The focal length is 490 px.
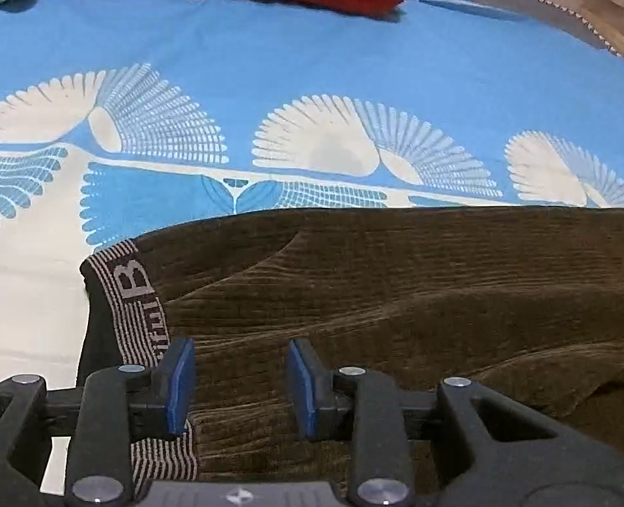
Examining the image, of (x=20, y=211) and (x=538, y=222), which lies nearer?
(x=20, y=211)

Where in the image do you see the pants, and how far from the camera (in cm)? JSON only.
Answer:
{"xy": [453, 305], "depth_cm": 35.4}

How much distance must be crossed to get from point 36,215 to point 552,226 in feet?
1.614

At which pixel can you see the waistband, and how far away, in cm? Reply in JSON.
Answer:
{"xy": [134, 311], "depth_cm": 29.8}

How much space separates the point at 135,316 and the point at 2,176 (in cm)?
21.0

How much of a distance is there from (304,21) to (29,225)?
54.4 centimetres

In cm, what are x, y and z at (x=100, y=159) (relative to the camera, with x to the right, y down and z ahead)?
(-19.2, -8.6, 41.0)

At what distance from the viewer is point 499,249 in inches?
16.96

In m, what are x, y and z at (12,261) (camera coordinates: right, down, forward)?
(-0.227, 0.008, 0.320)

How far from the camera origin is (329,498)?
6.3 cm

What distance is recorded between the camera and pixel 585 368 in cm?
31.3

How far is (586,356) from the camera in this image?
1.054 feet

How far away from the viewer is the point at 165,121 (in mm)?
469

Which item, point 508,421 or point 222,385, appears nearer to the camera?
point 508,421

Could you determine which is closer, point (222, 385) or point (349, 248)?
point (222, 385)

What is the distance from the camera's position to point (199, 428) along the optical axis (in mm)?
265

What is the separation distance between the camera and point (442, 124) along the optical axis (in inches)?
23.21

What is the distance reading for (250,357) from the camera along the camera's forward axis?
0.304m

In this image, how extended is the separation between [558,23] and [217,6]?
983mm
